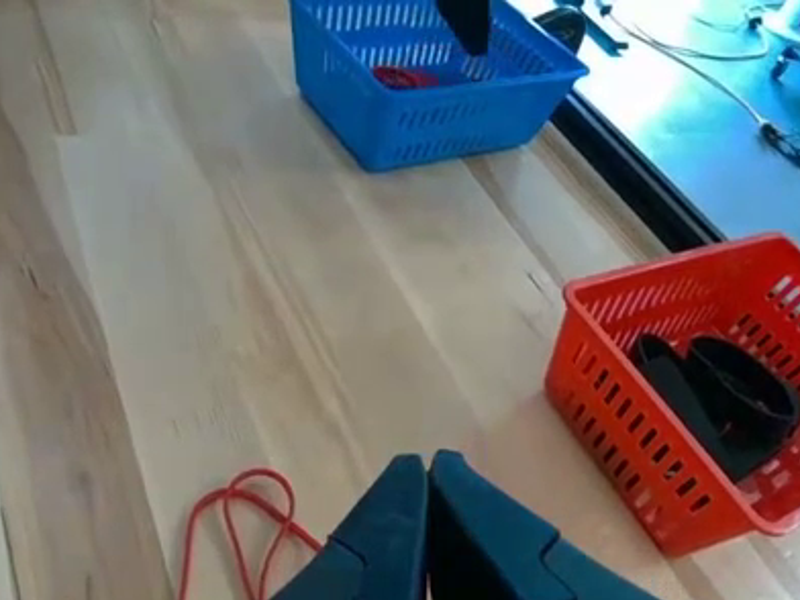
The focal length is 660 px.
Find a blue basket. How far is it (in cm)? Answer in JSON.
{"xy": [482, 113], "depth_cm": 36.8}
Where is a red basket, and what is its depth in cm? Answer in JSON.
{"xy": [745, 288], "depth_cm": 33.1}
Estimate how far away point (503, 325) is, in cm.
31.9
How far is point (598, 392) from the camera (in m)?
0.257
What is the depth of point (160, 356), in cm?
26.1
